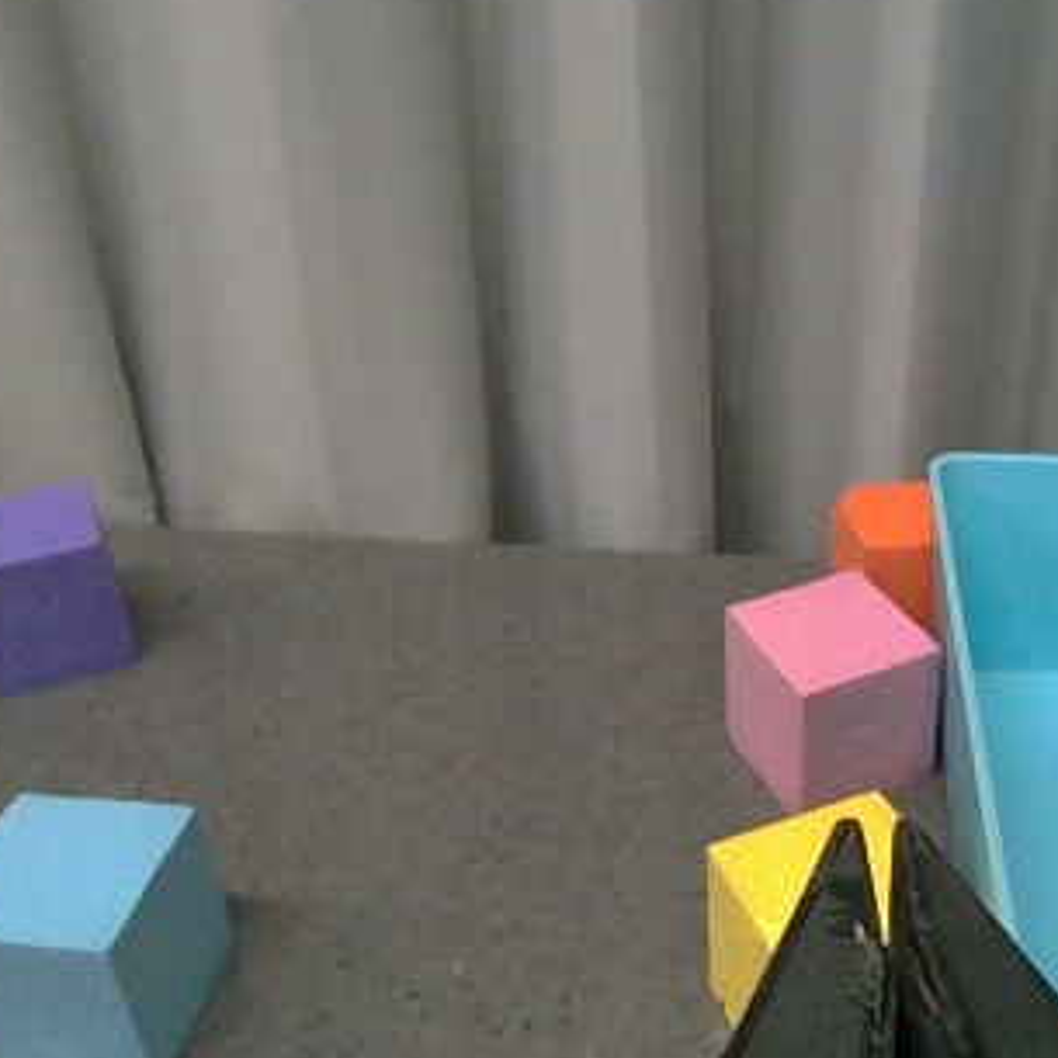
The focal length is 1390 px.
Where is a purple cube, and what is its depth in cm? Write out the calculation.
Location: (36, 584)
Opposite edges: (7, 496), (62, 678)
Apparent size = sqrt((62 - 7)^2 + (678 - 496)^2) = 190 px
True size ≈ 8.2 cm
Distance from the camera = focal length * true size / apparent size = 1390 * 8.2 / 190 = 60.0 cm
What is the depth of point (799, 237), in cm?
64.5
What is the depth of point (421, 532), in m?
0.69
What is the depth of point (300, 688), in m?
0.58
